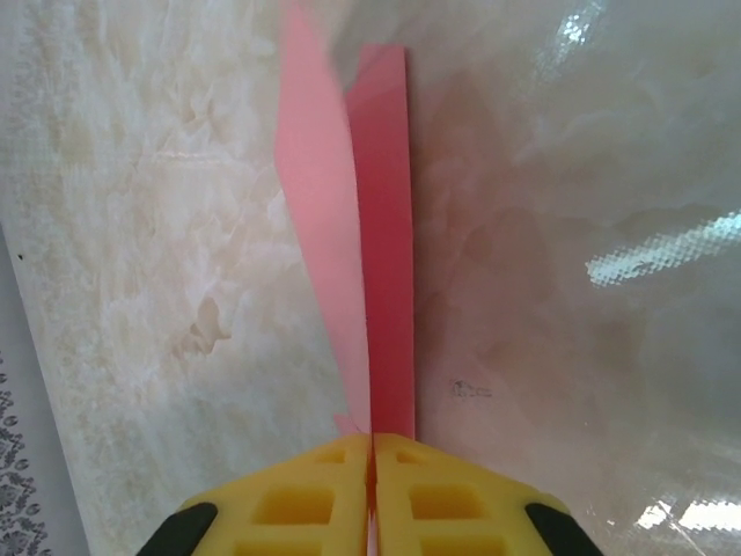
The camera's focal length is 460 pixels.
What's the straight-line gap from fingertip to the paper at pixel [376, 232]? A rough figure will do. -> Roughly 0.07 m.
